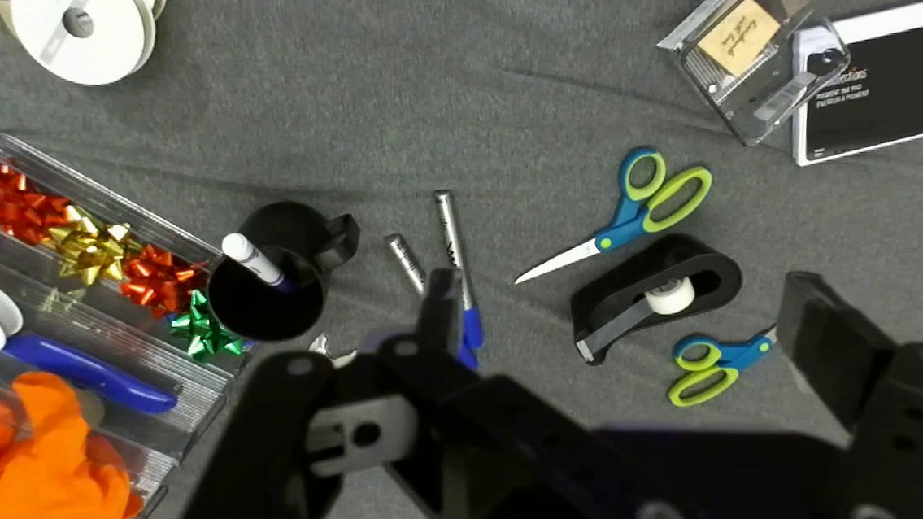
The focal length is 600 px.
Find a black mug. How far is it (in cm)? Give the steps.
Position in the image: (267, 308)
Opposite edges: (240, 335), (311, 206)
Apparent span = sqrt((311 - 240)^2 + (335 - 206)^2) = 147 px
Real span ≈ 11.7 cm
Distance = focal length * real span / apparent span = 600 * 11.7 / 147 = 47.8 cm
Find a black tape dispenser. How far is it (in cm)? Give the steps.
Position in the image: (658, 292)
Opposite edges: (573, 328), (725, 256)
Apparent span = sqrt((725 - 573)^2 + (328 - 256)^2) = 168 px
Real span ≈ 15.4 cm
Distance = focal length * real span / apparent span = 600 * 15.4 / 168 = 55.0 cm
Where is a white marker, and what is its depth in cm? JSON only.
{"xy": [254, 261], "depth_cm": 41.1}
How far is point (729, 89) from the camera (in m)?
0.51
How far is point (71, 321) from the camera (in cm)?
49.6
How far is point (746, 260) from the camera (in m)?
0.62
